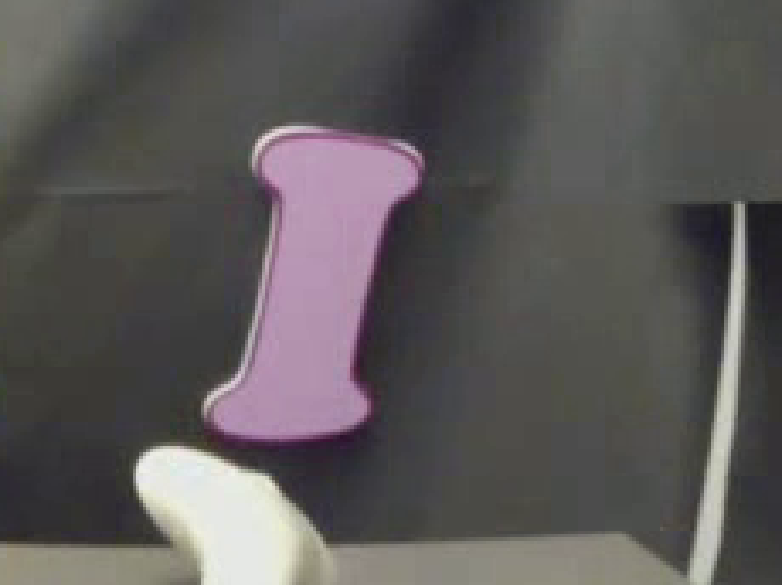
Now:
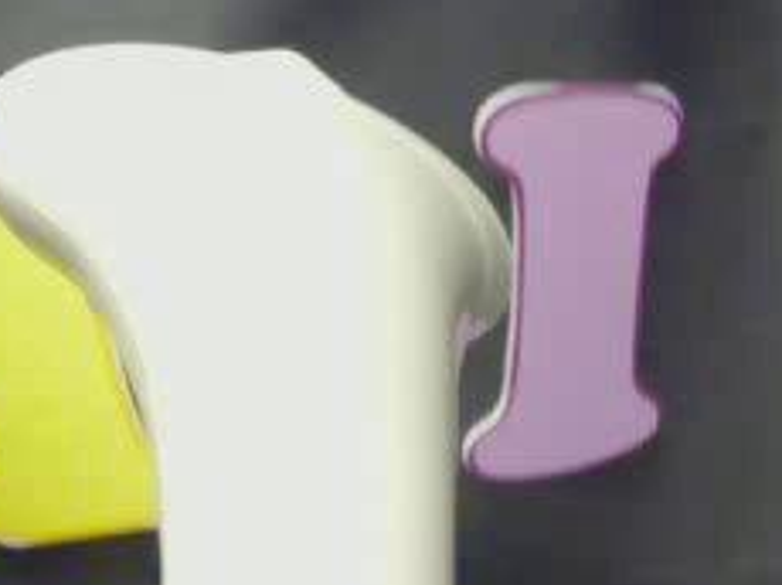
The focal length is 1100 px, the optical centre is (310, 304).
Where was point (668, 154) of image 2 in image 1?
[406, 198]
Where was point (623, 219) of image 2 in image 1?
[362, 244]
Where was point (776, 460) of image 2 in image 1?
[460, 457]
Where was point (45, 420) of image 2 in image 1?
out of view
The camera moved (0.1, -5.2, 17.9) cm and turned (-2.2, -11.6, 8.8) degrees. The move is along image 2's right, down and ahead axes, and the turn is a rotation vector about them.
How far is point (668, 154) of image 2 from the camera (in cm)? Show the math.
Same point in image 1: (406, 198)
Lens distortion: too large to triangulate
Depth ≈ 70.9 cm
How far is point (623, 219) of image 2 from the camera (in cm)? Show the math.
Same point in image 1: (362, 244)
Lens distortion: too large to triangulate
Depth ≈ 71.8 cm
